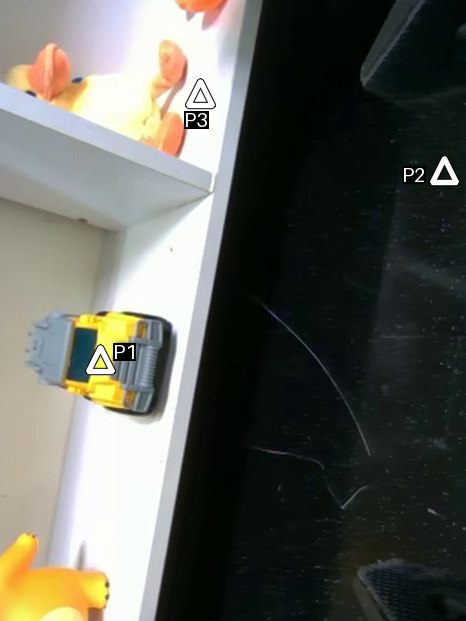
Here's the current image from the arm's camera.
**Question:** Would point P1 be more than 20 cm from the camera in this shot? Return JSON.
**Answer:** {"answer": true}

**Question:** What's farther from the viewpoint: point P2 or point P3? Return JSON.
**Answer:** {"answer": "point P3"}

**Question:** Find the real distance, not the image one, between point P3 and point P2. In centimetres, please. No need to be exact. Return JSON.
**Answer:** {"answer_cm": 17}

